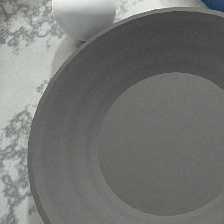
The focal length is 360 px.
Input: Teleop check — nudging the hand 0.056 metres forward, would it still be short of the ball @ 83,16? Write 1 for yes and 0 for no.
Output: 1
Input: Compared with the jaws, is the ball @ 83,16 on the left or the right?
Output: Left.
